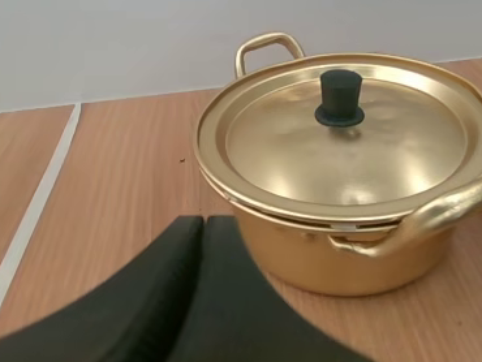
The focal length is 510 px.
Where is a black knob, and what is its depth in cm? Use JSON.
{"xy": [339, 110], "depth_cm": 27.6}
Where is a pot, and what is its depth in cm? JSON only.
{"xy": [348, 162], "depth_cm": 25.5}
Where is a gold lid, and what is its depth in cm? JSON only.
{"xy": [429, 136], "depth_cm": 27.0}
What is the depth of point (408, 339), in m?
0.249
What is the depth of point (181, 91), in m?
0.500
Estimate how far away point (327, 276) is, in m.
0.258
